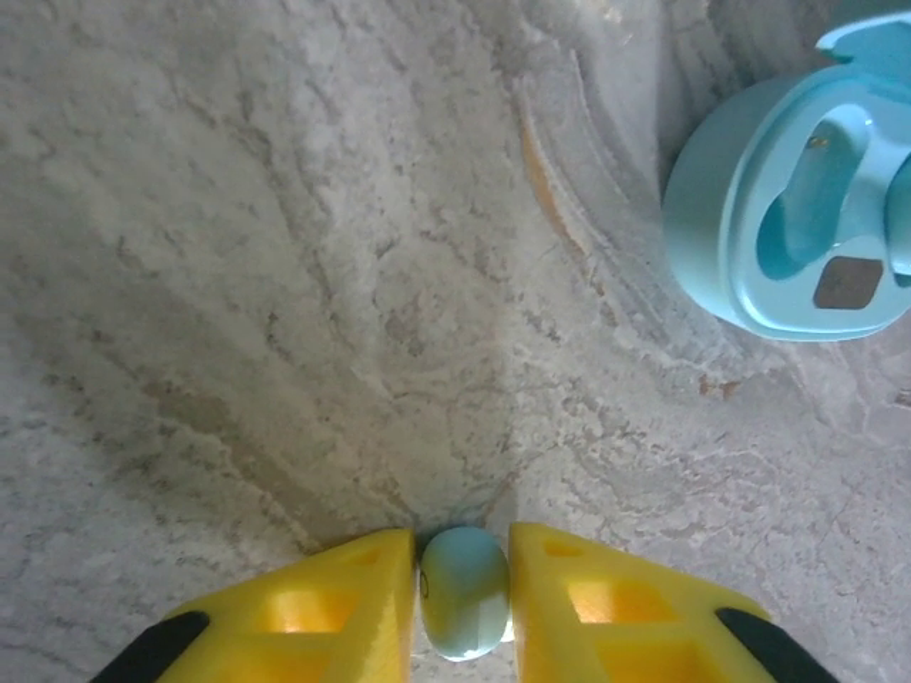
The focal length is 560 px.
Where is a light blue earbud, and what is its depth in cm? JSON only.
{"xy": [464, 595], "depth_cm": 8.5}
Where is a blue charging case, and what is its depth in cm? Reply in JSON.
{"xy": [786, 214], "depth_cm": 8.6}
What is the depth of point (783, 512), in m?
0.140
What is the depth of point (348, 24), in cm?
6.4
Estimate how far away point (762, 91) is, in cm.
7.9
